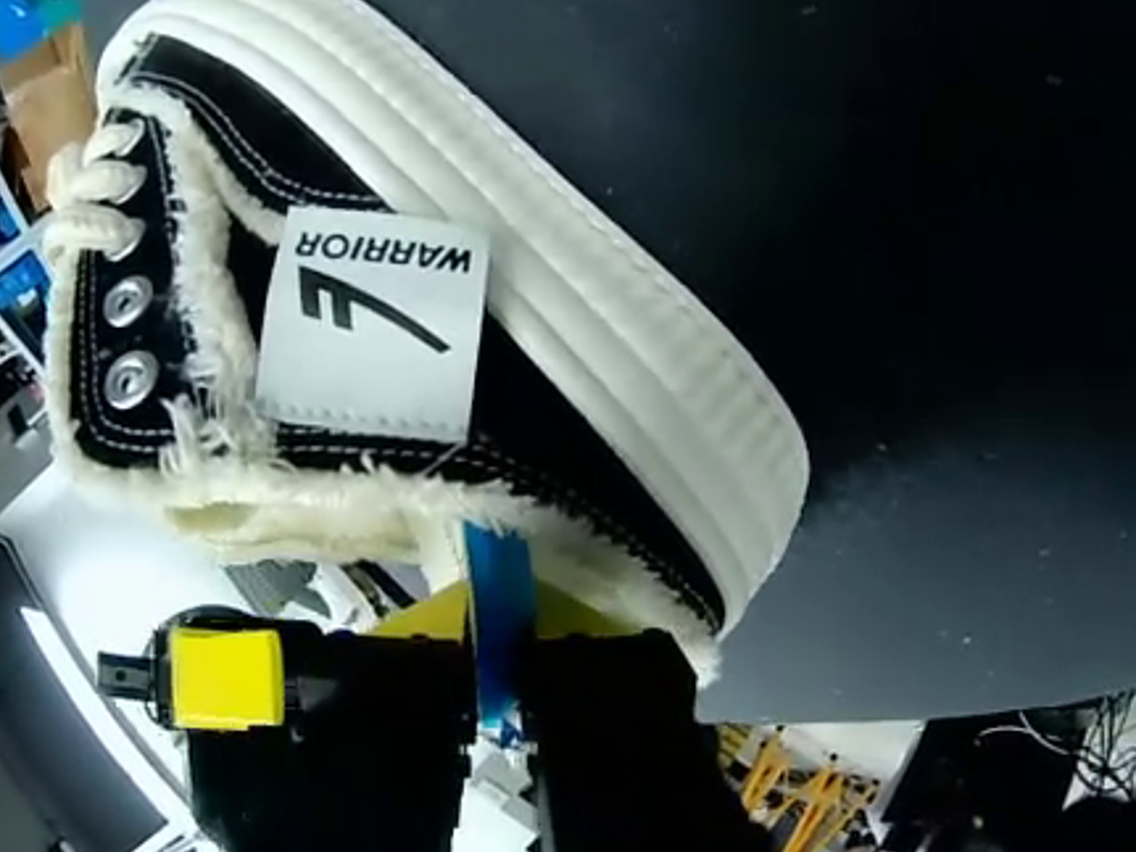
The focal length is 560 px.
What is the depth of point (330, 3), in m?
0.11
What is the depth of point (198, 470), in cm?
7.6
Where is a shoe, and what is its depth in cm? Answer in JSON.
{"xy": [631, 444], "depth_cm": 9.1}
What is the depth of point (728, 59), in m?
0.07
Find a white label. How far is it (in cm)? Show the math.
Position in the image: (375, 302)
Edges: (359, 433), (386, 213)
Size in the image = sqrt((386 - 359)^2 + (433 - 213)^2) = 222 px
True size: about 3.7 cm
Depth = focal length * true size / size in the image = 560 * 3.7 / 222 = 9.3 cm
